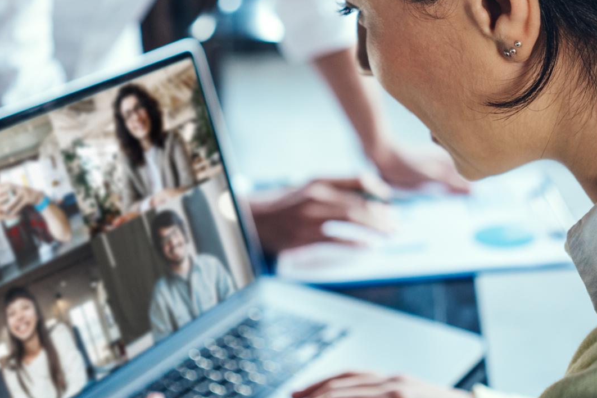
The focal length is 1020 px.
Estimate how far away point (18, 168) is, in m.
0.674
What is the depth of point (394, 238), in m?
0.925
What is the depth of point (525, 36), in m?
0.574
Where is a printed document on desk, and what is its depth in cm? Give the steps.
Position in the image: (447, 236)
Opposite edges: (276, 271), (568, 210)
Size in the image = sqrt((568 - 276)^2 + (271 - 210)^2) = 298 px
Real size: about 26.6 cm
Distance from the camera = focal length * real size / size in the image = 1020 * 26.6 / 298 = 91.0 cm
